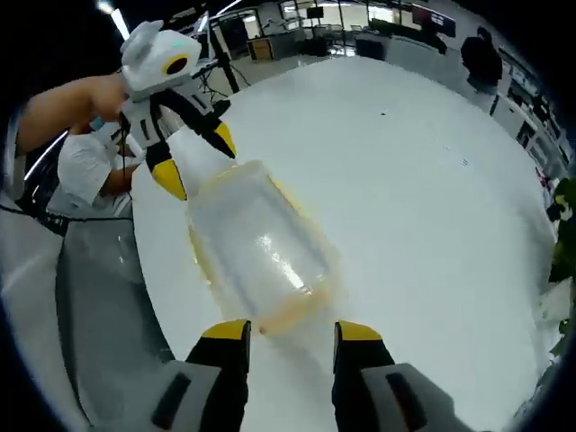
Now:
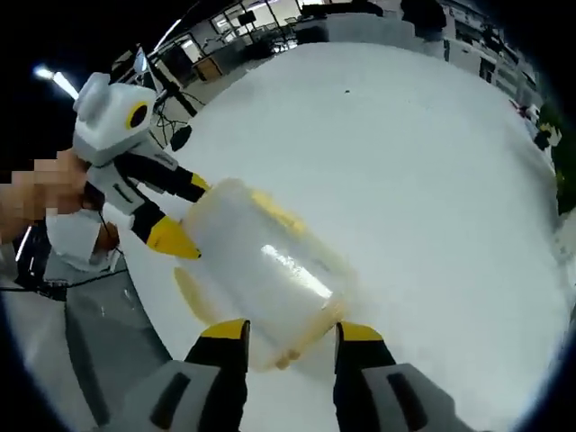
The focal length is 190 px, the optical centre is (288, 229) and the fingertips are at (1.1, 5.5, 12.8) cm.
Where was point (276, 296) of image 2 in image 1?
[269, 267]
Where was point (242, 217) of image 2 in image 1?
[258, 195]
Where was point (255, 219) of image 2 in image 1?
[269, 200]
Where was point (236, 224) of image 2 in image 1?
[250, 198]
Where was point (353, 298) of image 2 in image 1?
[337, 289]
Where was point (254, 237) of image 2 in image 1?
[263, 215]
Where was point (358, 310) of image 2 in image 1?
[339, 302]
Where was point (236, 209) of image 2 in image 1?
[254, 187]
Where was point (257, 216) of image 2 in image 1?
[271, 196]
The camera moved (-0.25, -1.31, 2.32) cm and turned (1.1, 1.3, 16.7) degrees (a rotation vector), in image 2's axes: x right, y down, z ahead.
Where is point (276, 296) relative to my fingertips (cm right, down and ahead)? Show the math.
Same point in image 1: (269, 267)
Lens distortion: too large to triangulate
Estimated depth ≈ 17.1 cm
Right of the camera ≈ -1.2 cm
Down from the camera ≈ 6.3 cm
From the fingertips = (right, down, depth) - fingertips = (-1.2, 6.3, 17.1) - (1.1, 5.5, 12.8) = (-2.3, 0.8, 4.3) cm
Would closing now pinch that exact spot? no
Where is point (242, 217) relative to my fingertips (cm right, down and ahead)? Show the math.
Same point in image 1: (258, 195)
Lens distortion: small
Without the rotation = (258, 195) rotated by (-1.1, -1.3, -16.7) degrees = (246, 209)
Parallax in y = 209 - 217 = -8 px, too small to triangulate
Estimated depth ≈ 21.6 cm
Right of the camera = (x - centre x) * depth / focal length = (242 - 288) * 21.6 / 190 = -5.2 cm
Down from the camera = (y - centre y) * depth / focal length = (217 - 229) * 21.6 / 190 = -1.4 cm
From the fingertips = (right, down, depth) - fingertips = (-5.2, -1.4, 21.6) - (1.1, 5.5, 12.8) = (-6.3, -6.9, 8.8) cm
Would closing now pinch that exact spot? no
